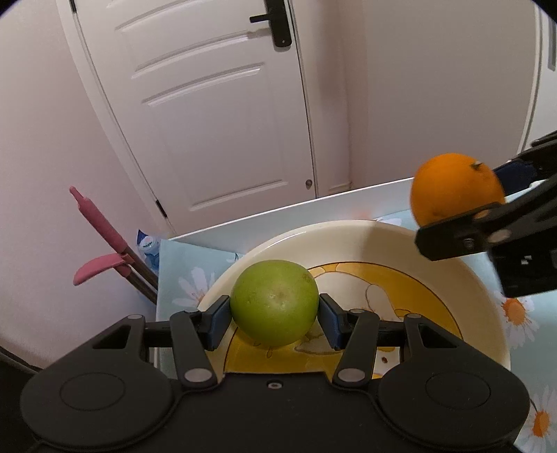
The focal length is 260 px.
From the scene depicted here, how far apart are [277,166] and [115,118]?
2.514 feet

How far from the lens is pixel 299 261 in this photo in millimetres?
195

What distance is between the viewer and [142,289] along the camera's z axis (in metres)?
0.394

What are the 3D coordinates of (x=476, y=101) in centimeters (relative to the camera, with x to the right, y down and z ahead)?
(41.5, -28.8, 35.6)

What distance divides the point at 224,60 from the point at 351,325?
100.7 centimetres

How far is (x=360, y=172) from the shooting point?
1144mm

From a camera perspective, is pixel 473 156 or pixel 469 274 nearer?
pixel 469 274

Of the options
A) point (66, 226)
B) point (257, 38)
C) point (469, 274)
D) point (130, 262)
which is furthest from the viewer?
point (257, 38)

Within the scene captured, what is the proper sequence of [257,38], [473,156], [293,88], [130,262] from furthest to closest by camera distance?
[293,88], [257,38], [473,156], [130,262]

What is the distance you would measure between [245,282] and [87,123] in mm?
1016

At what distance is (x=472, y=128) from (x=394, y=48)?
13.62 inches

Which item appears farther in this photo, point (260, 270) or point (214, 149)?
point (214, 149)

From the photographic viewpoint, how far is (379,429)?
0.041 m

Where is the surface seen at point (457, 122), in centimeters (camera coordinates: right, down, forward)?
(41.9, -27.2, 44.4)

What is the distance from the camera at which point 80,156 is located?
2.211ft

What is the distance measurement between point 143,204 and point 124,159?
0.257 meters

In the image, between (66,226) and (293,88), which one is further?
(293,88)

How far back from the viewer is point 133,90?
0.773 meters

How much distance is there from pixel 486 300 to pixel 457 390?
0.398 feet

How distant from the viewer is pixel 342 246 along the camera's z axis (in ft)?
0.633

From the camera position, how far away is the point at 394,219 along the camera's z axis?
8.81 inches

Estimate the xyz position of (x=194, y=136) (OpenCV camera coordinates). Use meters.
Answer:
(-0.339, -0.436, 0.984)

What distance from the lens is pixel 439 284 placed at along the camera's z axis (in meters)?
0.160
